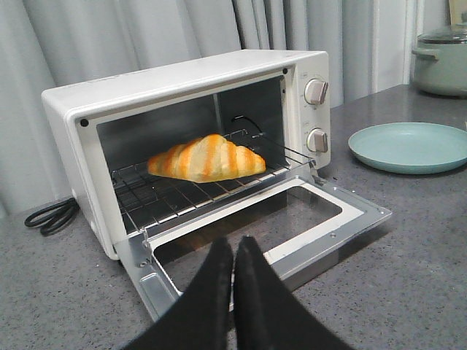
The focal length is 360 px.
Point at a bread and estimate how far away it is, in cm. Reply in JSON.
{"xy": [211, 158], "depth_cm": 43.3}
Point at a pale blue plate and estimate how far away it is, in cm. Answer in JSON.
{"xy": [395, 147], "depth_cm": 65.0}
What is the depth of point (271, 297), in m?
0.078
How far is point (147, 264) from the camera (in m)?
0.378
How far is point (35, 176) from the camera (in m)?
0.613
